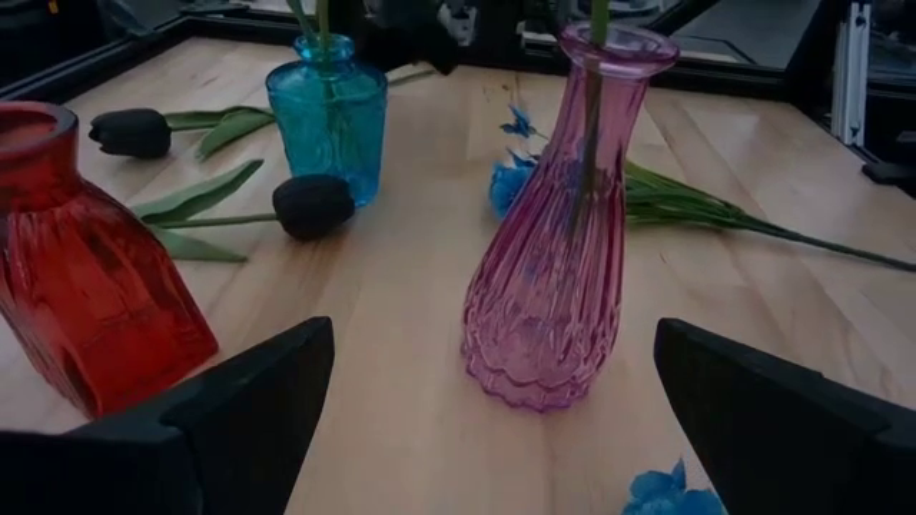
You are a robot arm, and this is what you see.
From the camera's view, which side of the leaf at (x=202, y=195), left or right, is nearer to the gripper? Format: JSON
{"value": "right"}
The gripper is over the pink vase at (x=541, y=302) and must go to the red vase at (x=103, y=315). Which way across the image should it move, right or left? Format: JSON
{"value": "left"}
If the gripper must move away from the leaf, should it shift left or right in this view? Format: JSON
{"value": "right"}
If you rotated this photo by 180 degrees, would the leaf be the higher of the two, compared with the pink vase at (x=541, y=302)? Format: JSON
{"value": "no"}
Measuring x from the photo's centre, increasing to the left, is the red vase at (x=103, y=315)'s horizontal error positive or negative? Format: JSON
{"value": "positive"}
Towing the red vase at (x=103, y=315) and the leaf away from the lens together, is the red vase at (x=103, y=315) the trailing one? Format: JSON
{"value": "yes"}
